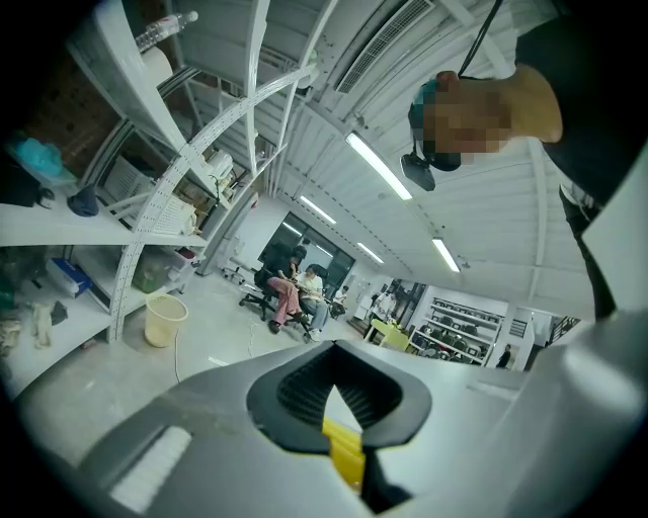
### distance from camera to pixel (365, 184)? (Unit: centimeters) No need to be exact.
Around 260 cm.

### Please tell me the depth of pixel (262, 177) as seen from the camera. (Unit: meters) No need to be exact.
Approximately 3.58 m.

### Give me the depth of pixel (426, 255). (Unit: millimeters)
It's about 3481 mm away.

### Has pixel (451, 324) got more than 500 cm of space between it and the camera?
Nope

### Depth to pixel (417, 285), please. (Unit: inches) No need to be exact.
Somewhere near 173 in.

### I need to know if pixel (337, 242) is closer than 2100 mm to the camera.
Nope

